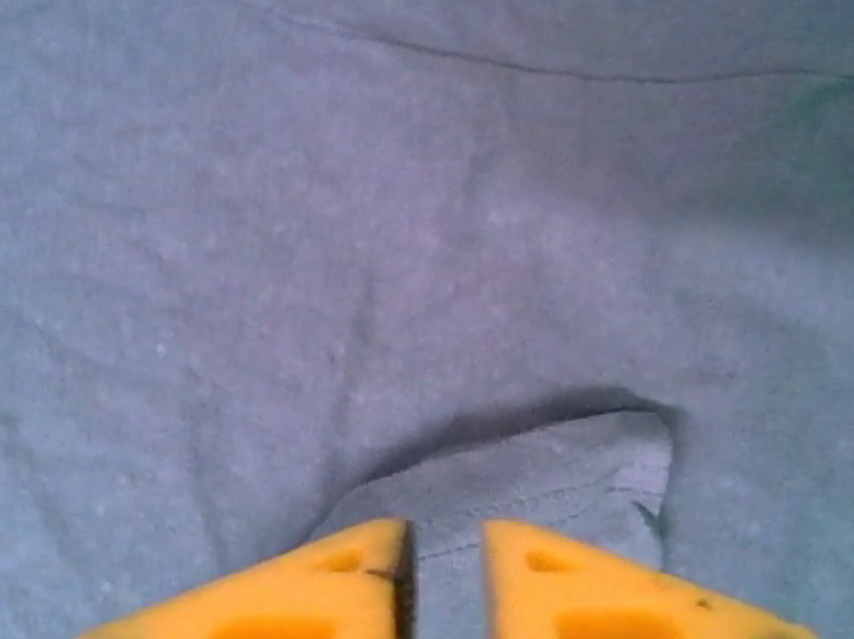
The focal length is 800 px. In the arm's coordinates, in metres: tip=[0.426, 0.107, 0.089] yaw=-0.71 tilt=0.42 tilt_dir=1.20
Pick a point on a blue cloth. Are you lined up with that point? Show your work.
Blue cloth: pixel (308, 150)
Going straight down, the gripper lands at: (495, 403)
Offset right in the picture ~ -0.040 m
Offset up in the picture ~ 0.054 m
Picture right, in the arm's axes = (cos(yaw), sin(yaw)) = (cos(-0.71), sin(-0.71)) = (0.758, -0.652)
Picture up, in the arm's axes = (-sin(yaw), cos(yaw)) = (0.652, 0.758)
Move = offset right * picture right + offset up * picture up = -0.040 * (0.758, -0.652) + 0.054 * (0.652, 0.758) = (0.005, 0.067) m
Target = tip + move = (0.426, 0.107) + (0.005, 0.067) = (0.431, 0.174) m
Length of the move = sqrt(0.005**2 + 0.067**2) = 0.067 m
Lined up (within 0.02 m)? 0.067 >= 0.02, so no
